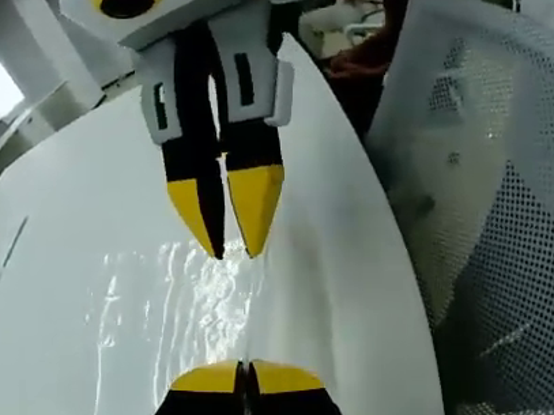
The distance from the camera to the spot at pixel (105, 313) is 225mm.
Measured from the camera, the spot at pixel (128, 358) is 190mm away.
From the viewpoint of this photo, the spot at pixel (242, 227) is 152mm away.
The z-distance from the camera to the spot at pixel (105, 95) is 3591mm.
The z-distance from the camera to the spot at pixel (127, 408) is 160mm.
